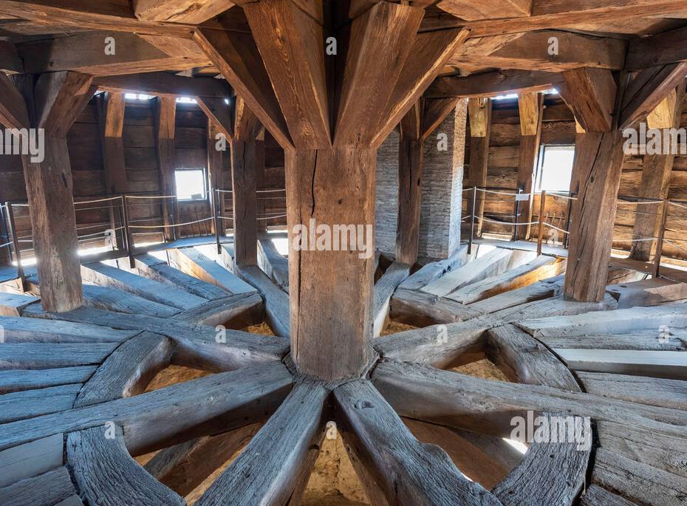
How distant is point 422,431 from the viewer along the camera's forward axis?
3.84m

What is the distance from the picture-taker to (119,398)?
2.81 meters

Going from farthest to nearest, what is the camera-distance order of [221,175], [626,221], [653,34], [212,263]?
[221,175] > [626,221] > [212,263] > [653,34]

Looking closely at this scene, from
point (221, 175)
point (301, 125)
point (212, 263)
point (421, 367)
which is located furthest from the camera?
point (221, 175)

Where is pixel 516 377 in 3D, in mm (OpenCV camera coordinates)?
(1400, 1011, 3606)

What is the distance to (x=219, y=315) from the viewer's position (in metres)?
4.47

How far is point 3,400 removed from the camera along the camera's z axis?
268cm

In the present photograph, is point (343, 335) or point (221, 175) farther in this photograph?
point (221, 175)

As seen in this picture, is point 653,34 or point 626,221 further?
point 626,221

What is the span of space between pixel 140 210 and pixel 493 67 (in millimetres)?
7797

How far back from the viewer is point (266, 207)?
10.9m

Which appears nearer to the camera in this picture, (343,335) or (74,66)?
(343,335)

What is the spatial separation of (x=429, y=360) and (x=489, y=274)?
3058 mm

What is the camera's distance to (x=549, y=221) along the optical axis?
9927 mm

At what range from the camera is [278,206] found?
11.1m

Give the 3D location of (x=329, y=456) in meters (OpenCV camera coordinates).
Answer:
(-0.19, 2.66, 5.70)

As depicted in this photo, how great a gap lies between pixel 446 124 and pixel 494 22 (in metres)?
4.07

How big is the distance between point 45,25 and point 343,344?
3.27m

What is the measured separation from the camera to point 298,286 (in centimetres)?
307

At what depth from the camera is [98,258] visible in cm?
627

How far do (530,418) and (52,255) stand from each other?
14.7 ft

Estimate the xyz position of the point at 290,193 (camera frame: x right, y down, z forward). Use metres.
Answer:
(-0.35, -0.38, 2.94)

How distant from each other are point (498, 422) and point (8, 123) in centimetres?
479
